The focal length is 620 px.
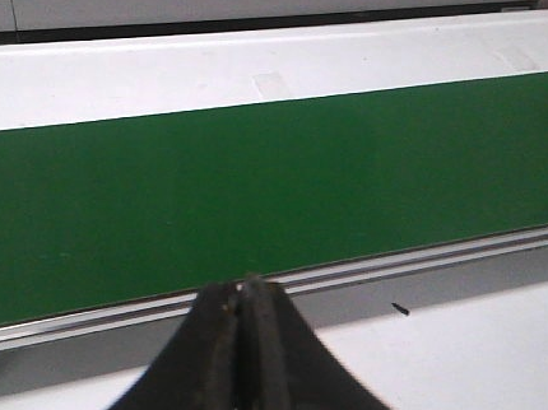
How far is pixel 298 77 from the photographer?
606 millimetres

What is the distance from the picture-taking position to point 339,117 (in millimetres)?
460

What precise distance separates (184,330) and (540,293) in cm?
42.1

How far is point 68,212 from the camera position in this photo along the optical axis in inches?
14.38

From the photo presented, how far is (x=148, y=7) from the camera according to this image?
59.9cm

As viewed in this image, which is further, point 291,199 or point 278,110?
point 278,110

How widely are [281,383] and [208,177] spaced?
323mm

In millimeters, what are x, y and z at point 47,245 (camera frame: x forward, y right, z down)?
(347, -127, 23)

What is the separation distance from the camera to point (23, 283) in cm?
32.8

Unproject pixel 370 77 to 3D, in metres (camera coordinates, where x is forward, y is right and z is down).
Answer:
(0.623, 0.095, -0.127)

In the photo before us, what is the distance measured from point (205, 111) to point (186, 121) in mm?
18

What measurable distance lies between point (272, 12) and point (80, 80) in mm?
217

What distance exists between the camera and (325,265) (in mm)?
367

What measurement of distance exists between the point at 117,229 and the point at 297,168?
12.7cm

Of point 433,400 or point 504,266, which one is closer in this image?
point 433,400

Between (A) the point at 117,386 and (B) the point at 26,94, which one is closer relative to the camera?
(A) the point at 117,386

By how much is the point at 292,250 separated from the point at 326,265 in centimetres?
2.2

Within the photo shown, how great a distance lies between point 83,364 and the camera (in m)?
0.38

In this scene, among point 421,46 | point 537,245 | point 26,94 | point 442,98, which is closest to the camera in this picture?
point 537,245

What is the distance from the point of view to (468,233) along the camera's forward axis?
39.8 cm

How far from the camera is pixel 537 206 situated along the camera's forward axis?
420mm

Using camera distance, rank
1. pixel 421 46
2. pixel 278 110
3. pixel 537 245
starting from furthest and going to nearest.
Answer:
pixel 421 46
pixel 278 110
pixel 537 245

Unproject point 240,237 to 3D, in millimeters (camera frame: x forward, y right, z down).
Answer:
(371, -20, 19)
